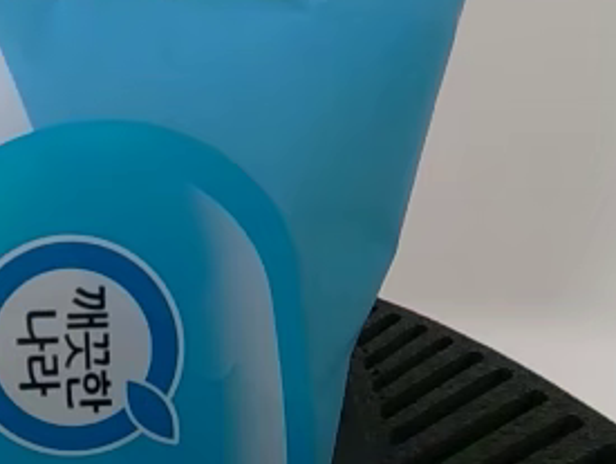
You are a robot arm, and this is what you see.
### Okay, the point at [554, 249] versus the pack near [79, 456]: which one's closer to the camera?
pack near [79, 456]

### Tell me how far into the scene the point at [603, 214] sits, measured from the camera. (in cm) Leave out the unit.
22.8

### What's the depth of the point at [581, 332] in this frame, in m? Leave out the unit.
0.234

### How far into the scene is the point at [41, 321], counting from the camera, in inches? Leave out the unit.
2.9

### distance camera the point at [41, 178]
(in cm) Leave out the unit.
7.3

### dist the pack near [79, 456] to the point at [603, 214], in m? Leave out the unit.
0.179

